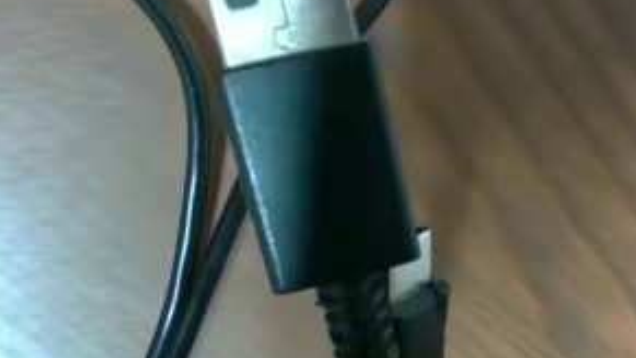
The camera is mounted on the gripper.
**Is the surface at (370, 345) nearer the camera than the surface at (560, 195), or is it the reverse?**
the surface at (370, 345)

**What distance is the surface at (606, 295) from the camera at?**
about 16.9 cm

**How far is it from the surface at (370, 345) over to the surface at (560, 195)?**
about 9.8 cm

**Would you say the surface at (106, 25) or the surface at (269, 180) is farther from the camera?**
the surface at (106, 25)

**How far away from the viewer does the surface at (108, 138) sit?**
about 14.8 cm

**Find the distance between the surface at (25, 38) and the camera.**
about 14.4 cm

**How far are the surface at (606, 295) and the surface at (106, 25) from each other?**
about 12.8 cm

